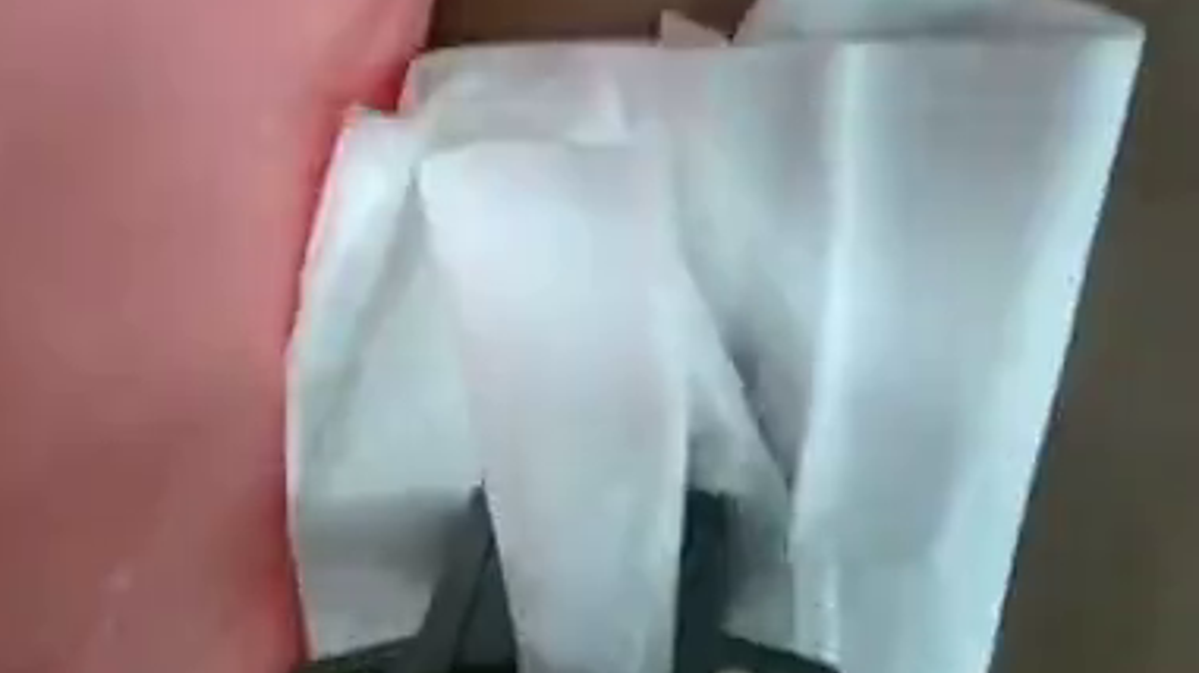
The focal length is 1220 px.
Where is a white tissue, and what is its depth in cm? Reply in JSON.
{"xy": [766, 268], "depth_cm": 15.0}
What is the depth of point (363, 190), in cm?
15.1
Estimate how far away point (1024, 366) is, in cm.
14.7
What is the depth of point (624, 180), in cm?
15.0
